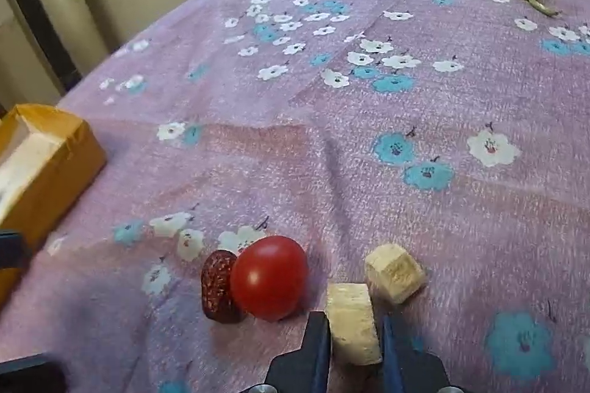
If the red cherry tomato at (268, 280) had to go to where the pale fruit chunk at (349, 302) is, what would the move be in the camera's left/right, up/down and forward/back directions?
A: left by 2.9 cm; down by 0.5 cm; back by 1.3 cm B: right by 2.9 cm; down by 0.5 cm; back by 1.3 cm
B
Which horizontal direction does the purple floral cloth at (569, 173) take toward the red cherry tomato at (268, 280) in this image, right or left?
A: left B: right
A
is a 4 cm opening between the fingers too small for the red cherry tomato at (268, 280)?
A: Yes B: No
B
